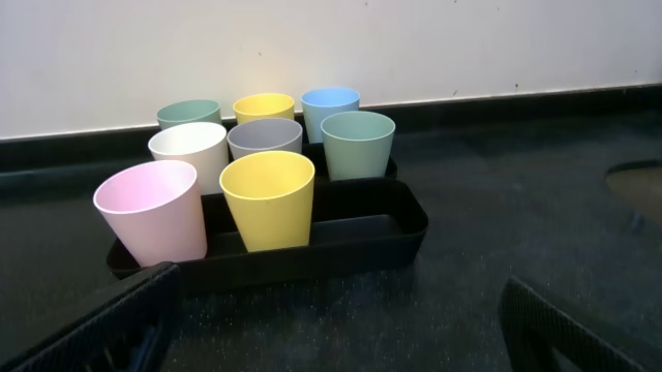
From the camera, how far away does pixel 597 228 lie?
12.90 inches

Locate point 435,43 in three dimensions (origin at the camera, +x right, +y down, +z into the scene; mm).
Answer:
(157, -200, 466)

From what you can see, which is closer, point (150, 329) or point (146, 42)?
point (150, 329)

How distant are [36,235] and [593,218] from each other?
58.4 centimetres

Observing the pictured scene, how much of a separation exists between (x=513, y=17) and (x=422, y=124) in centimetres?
18.8

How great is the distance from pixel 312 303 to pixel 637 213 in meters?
0.351

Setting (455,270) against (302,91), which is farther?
(302,91)

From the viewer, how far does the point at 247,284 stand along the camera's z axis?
27.6 cm

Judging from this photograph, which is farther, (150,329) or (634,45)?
(634,45)

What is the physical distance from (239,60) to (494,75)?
37.5 cm

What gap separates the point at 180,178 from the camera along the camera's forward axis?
0.952 ft

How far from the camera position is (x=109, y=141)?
0.465 meters

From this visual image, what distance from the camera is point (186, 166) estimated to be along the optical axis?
11.13 inches

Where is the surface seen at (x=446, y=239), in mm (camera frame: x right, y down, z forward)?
(118, 50, 322)

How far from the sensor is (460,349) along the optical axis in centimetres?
22.8

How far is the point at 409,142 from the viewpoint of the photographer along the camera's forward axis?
500mm

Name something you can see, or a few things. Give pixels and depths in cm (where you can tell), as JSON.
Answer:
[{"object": "pink cup", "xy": [150, 211], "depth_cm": 23.2}, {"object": "tray", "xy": [362, 233]}]

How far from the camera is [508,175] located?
41.6 cm
